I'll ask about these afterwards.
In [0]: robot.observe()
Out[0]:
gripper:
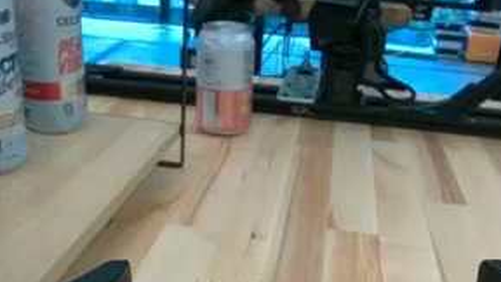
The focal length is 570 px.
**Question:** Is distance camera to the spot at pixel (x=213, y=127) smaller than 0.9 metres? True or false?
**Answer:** True

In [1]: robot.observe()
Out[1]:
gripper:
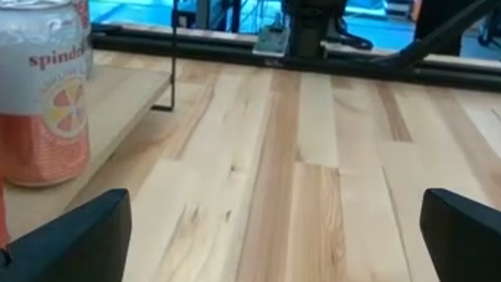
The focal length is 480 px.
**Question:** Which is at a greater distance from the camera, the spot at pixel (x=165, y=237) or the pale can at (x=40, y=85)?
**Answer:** spot at pixel (x=165, y=237)

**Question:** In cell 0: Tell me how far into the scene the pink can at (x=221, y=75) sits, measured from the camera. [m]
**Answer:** 0.640

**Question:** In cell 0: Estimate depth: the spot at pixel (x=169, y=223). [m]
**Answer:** 0.468

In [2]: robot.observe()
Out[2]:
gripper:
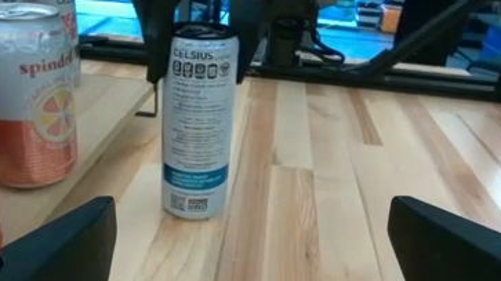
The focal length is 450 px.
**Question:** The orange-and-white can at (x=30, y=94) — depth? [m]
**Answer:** 0.278

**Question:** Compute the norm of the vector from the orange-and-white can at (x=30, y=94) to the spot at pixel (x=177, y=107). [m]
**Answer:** 0.101

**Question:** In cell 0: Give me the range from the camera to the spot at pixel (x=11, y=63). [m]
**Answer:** 0.417

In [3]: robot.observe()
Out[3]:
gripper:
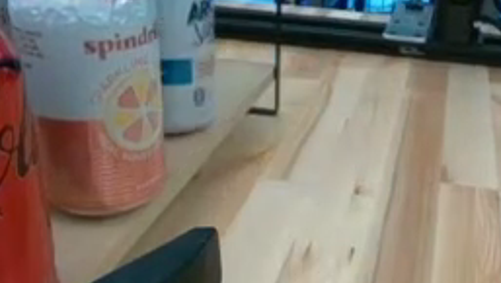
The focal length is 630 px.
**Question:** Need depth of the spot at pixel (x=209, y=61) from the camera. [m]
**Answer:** 0.438

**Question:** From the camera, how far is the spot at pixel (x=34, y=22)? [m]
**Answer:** 0.297

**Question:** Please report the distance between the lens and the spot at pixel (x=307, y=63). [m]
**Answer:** 0.712

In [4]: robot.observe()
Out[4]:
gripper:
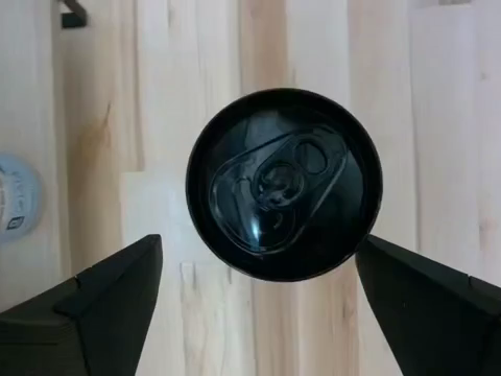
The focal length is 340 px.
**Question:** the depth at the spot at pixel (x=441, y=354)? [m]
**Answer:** 0.073

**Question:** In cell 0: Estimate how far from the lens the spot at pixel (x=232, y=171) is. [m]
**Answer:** 0.579

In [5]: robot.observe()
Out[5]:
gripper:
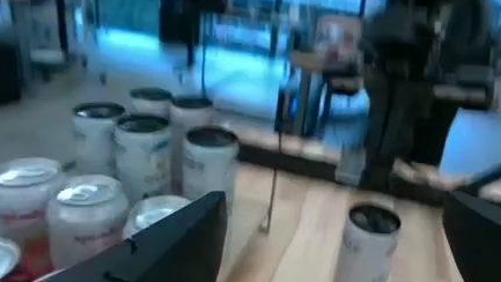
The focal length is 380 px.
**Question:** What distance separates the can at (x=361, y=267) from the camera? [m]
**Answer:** 0.360

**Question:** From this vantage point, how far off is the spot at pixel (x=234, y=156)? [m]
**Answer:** 0.398

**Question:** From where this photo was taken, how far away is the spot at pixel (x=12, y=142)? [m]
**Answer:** 2.664

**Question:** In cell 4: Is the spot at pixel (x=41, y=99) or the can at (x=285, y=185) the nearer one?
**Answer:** can at (x=285, y=185)

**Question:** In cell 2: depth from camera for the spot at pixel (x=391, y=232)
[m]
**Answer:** 0.111

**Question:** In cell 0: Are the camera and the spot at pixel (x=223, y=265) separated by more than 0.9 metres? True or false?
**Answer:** False

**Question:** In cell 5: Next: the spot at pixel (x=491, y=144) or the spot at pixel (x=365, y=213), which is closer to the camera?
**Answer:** spot at pixel (x=365, y=213)

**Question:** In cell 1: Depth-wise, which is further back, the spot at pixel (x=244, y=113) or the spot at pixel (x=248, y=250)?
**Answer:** spot at pixel (x=244, y=113)

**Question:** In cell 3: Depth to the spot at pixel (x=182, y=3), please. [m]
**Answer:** 0.398

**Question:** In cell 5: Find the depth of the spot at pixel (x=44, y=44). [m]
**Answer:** 4.099

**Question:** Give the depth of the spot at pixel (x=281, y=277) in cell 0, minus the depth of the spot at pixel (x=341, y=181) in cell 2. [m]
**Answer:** -0.066

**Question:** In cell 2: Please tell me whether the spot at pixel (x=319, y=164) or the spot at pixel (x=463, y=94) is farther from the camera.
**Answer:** spot at pixel (x=463, y=94)

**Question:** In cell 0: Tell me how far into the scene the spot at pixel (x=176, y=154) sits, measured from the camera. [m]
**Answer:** 0.608

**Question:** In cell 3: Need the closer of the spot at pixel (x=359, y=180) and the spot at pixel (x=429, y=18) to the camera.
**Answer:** spot at pixel (x=359, y=180)

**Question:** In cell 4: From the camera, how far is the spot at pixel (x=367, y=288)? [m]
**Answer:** 0.102

